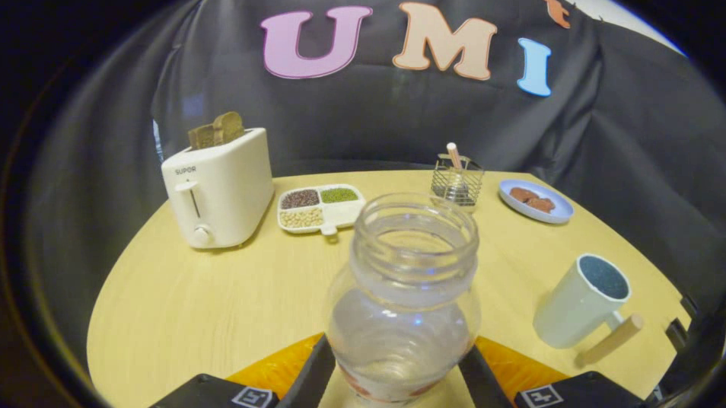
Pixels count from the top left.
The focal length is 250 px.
[INFO] the point at (475,159) compared to the point at (255,116), nearer: The point at (255,116).
[INFO] the point at (272,210) z-depth: 43 centimetres.
[INFO] depth reading for the point at (240,82): 55 centimetres.
[INFO] depth at the point at (546,143): 76 centimetres.
[INFO] the point at (255,116) → the point at (272,210) length: 37 centimetres.
[INFO] est. distance the point at (475,159) to the point at (546,143): 35 centimetres.
[INFO] the point at (421,54) camera distance: 59 centimetres.
